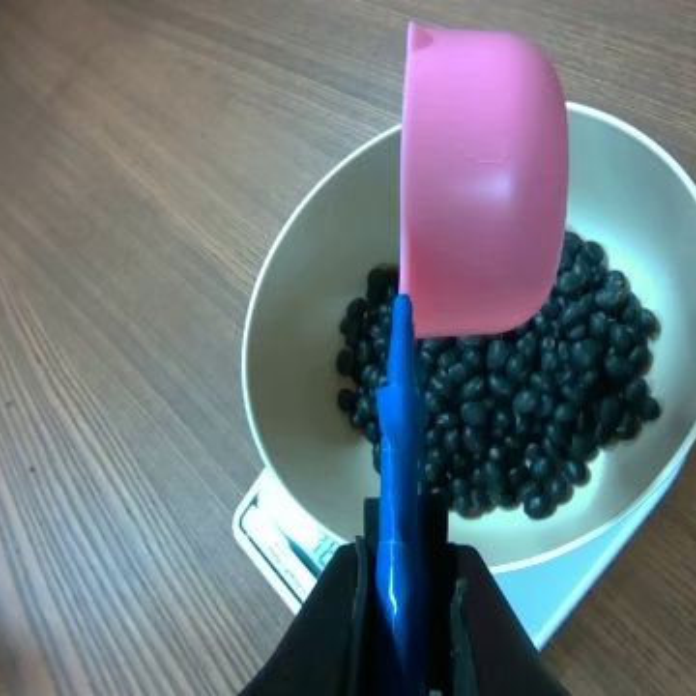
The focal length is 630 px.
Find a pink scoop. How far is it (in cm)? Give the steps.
Location: (484, 124)
Opposite edges: (401, 180), (567, 180)
Size in the image = 567 - 401 = 166 px
True size: about 3.7 cm
Distance from the camera = focal length * true size / size in the image = 630 * 3.7 / 166 = 14.0 cm
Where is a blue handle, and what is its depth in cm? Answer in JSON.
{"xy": [403, 582], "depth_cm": 7.7}
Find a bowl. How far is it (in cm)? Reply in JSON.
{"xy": [638, 209], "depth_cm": 22.3}
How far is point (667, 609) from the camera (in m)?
0.24
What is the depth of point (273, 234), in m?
0.39
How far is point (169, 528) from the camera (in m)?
0.35
